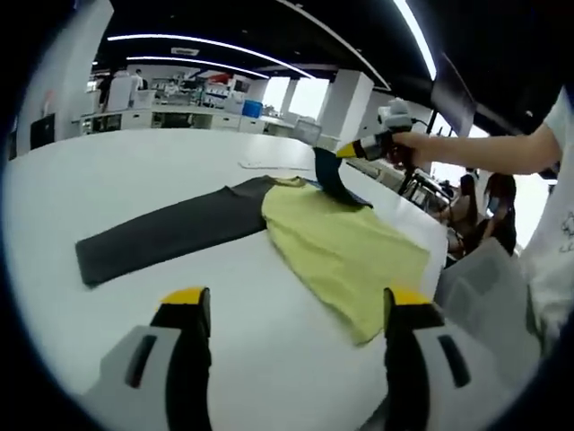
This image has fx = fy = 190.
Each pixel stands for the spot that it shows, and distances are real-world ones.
Operator: What's the as-the-crow-flies distance from pixel (x=445, y=132) to pixel (x=377, y=101)?
Robot: 3.82 metres
Operator: Between pixel (x=262, y=123) and pixel (x=237, y=307), which is further from where the shot was taken?
Robot: pixel (x=262, y=123)
Operator: What's the depth of pixel (x=346, y=126) in this frame?
Robot: 4.16 metres
